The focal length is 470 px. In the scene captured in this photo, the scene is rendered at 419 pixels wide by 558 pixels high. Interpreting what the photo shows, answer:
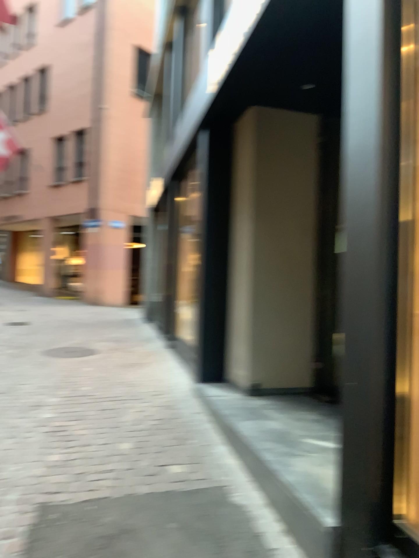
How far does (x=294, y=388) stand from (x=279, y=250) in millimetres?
1253

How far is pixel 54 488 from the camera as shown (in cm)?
259

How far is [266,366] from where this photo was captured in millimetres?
4211

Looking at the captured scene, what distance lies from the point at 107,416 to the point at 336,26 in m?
3.24

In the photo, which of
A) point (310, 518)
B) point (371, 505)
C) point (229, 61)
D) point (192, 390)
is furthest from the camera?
point (192, 390)

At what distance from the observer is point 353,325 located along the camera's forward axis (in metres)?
1.67

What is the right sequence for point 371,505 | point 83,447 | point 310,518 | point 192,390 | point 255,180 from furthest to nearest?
point 192,390 > point 255,180 > point 83,447 > point 310,518 > point 371,505

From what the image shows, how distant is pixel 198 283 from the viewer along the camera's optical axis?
473 cm

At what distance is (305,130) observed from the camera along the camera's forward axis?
4398 mm

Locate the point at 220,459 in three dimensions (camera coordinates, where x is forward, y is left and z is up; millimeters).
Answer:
(3018, -76, -1205)

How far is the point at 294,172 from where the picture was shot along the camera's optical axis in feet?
14.3

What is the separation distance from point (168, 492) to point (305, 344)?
2.12 meters

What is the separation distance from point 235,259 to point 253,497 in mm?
2210

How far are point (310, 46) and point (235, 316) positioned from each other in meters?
2.25

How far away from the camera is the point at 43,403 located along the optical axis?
4.03m

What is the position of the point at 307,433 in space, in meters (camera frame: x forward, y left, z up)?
(2.95, -0.62, -1.01)

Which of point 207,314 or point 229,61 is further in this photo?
point 207,314

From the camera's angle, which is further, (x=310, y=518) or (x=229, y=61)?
(x=229, y=61)

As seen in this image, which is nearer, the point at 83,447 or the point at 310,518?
the point at 310,518

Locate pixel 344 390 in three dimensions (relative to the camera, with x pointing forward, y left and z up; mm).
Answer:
(1729, -502, -433)

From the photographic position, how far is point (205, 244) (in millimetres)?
4688

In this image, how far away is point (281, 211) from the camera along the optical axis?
4.30 meters

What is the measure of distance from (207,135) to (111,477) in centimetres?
323
